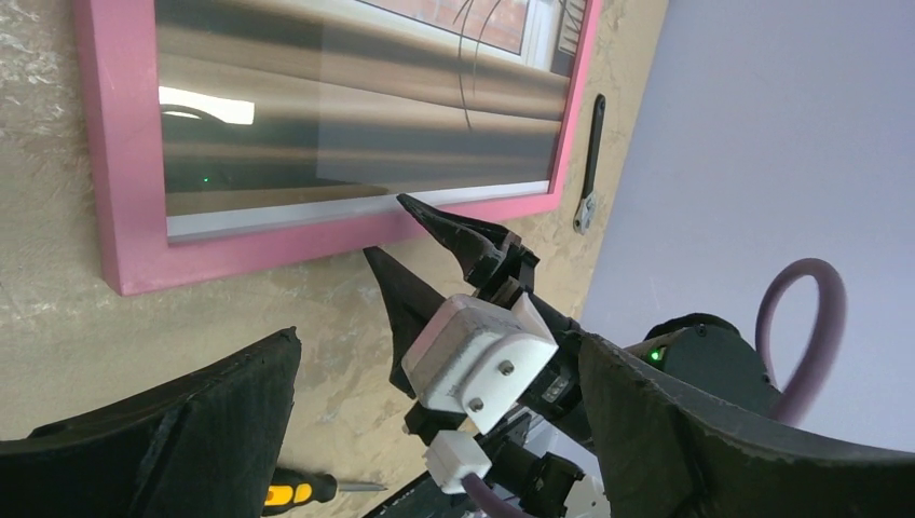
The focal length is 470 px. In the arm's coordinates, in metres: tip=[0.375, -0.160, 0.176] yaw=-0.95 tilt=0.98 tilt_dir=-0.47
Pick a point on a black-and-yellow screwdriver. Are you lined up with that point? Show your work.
Black-and-yellow screwdriver: at (300, 488)
Going straight down, the gripper lands at: (201, 228)
Error right in the image ~ 0.017 m
Error up in the image ~ -0.198 m
Image right, in the arm's axes = (cos(yaw), sin(yaw)) = (cos(-0.95), sin(-0.95)) = (0.582, -0.813)
Image up, in the arm's axes = (-sin(yaw), cos(yaw)) = (0.813, 0.582)
Move = error right * image right + error up * image up = 0.017 * (0.582, -0.813) + (-0.198) * (0.813, 0.582) = (-0.151, -0.129) m
Goal = tip + move = (0.375, -0.160) + (-0.151, -0.129) = (0.224, -0.289) m
Length of the move = sqrt((-0.151)**2 + (-0.129)**2) = 0.199 m
Lined up (within 0.02 m)? 0.199 >= 0.02, so no
